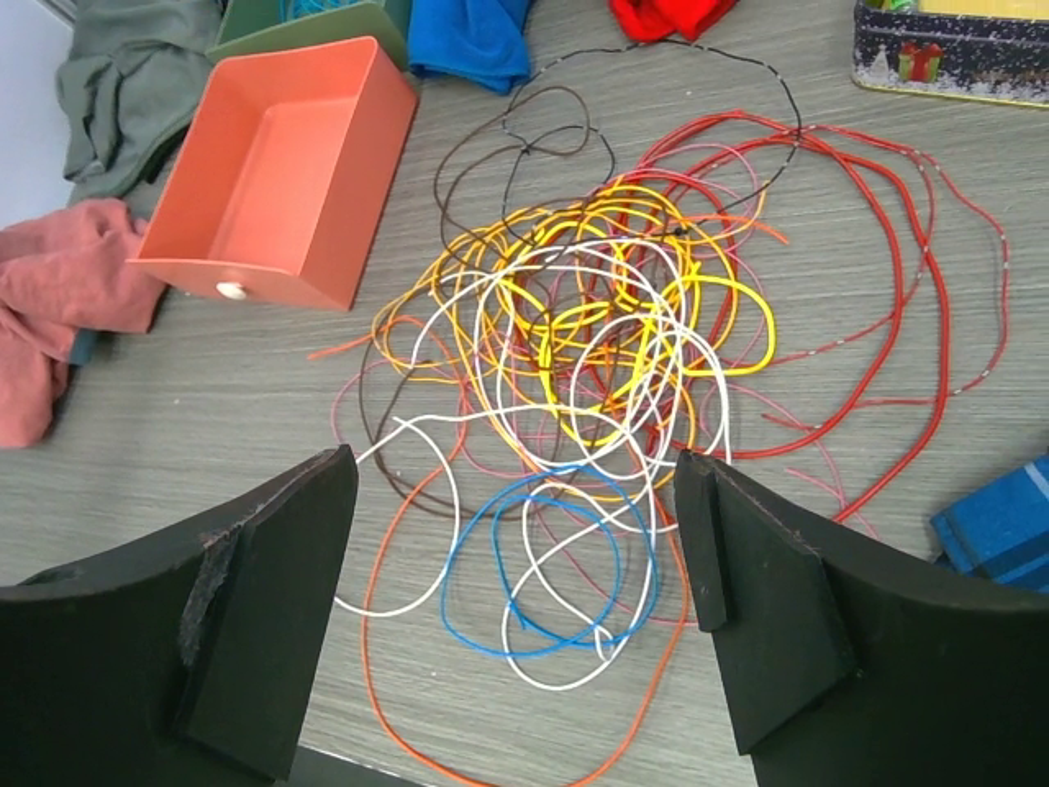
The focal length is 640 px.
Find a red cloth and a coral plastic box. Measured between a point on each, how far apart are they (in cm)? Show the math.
Red cloth: at (68, 277), depth ≈ 53.3 cm
Coral plastic box: at (267, 213), depth ≈ 54.8 cm
Offset across the image ≈ 17.3 cm
Depth offset = 54.8 - 53.3 = 1.5 cm
Distance = √(offset across the image² + depth offset²) = √(17.3² + 1.5²) = 17.4 cm
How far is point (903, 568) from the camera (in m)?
0.080
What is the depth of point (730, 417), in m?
0.345
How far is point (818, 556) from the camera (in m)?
0.085
